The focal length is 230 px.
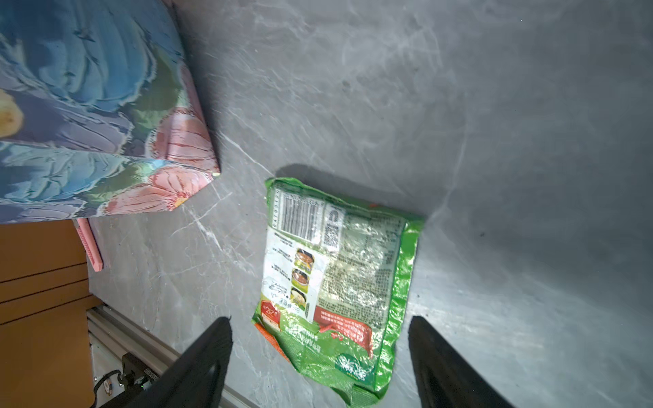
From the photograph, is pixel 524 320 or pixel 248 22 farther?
pixel 248 22

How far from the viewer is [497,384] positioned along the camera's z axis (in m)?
0.128

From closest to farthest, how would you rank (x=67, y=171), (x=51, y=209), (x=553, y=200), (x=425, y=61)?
(x=553, y=200) → (x=425, y=61) → (x=67, y=171) → (x=51, y=209)

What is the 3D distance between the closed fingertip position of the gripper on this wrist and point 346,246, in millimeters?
66

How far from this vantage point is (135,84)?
0.547 ft

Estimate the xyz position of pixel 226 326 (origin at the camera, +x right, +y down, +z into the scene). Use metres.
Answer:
(-0.037, 0.048, 0.091)

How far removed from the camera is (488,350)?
0.423 ft

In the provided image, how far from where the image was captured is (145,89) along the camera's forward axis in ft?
0.567

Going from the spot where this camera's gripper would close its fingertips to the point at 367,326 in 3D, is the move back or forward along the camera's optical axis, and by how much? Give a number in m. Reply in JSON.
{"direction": "forward", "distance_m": 0.062}

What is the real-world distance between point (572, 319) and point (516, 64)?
0.395 ft

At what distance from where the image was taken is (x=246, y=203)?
0.737 ft

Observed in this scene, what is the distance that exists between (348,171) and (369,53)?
7.5cm

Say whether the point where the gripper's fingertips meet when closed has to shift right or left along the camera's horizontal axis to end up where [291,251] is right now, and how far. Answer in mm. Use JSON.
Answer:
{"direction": "left", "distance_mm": 20}

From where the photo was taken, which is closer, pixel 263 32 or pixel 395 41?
pixel 395 41

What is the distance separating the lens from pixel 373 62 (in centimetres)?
15.2

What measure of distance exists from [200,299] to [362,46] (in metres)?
0.298

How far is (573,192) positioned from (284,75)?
19.4cm

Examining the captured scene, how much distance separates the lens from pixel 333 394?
0.187m

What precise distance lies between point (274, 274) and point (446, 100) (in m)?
0.173

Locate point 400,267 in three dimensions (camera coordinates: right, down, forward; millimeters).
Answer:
(50, 40, 141)

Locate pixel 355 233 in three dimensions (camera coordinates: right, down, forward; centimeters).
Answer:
(2.4, 2.2, 15.0)

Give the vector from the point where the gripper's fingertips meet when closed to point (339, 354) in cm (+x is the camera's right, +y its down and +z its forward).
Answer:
(1.6, 5.9, 7.6)

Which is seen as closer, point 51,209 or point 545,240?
point 545,240

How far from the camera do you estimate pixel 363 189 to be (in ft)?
0.529

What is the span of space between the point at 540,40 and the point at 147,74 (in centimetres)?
24.5

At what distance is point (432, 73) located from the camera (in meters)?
0.135

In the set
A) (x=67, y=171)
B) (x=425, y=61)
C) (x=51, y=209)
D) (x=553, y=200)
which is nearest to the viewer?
(x=553, y=200)
